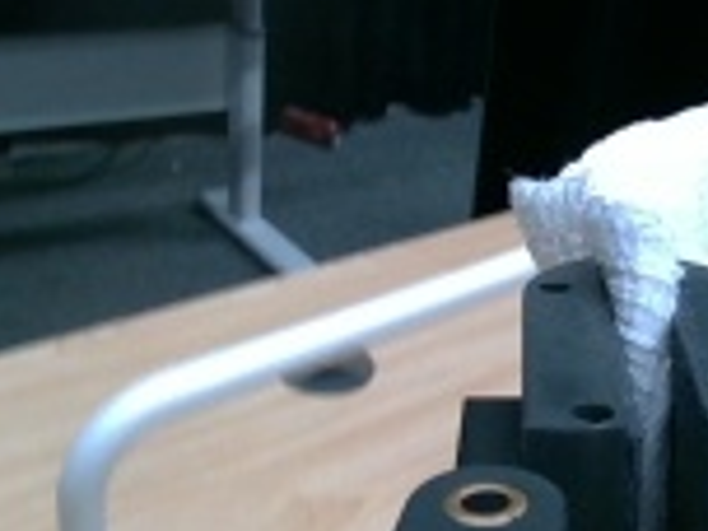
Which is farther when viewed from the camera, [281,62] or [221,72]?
[281,62]

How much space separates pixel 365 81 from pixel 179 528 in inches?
85.54

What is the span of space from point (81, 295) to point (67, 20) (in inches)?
23.41

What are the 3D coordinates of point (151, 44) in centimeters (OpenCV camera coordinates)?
(-32.6, -36.6, 177.1)

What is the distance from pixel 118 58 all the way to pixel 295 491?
1430mm

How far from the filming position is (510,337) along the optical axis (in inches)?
21.43

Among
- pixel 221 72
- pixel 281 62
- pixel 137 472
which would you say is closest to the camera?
pixel 137 472

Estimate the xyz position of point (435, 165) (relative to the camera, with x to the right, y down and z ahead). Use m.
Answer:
(0.196, -0.232, 2.372)

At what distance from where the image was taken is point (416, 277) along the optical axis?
1.953 feet

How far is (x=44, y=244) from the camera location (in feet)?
6.169

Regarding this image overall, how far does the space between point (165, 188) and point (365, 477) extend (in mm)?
1734

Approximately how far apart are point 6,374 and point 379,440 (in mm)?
173

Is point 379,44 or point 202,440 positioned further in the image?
point 379,44

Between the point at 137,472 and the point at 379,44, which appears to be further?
the point at 379,44

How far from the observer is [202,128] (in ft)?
7.659

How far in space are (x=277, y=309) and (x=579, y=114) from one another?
1.076 meters

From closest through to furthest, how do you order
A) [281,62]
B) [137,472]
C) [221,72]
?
[137,472]
[221,72]
[281,62]

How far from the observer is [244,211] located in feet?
6.369

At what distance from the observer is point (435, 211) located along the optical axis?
215.2 centimetres

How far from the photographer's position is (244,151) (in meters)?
1.890

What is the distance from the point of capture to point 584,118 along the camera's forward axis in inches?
59.83

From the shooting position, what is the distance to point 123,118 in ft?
5.918

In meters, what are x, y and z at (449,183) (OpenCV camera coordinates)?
(0.219, -0.182, 2.273)
